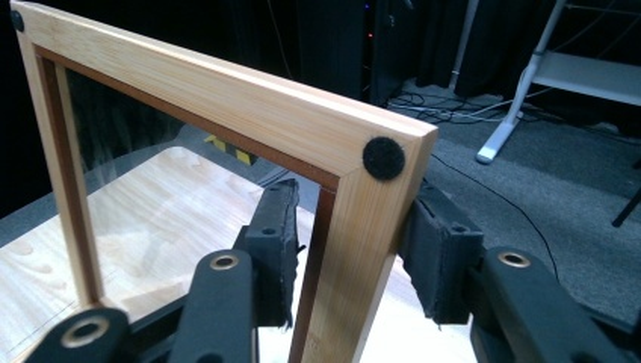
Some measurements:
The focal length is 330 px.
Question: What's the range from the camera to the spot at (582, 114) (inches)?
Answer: 63.7 in

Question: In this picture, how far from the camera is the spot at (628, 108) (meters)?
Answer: 1.534 m

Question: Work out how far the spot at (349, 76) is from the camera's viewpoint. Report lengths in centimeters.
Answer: 149.4 cm

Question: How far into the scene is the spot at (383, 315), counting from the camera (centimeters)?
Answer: 33.5 cm

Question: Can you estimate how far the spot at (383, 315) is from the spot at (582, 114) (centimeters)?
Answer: 184.4 cm

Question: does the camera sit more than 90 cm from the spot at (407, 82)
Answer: yes

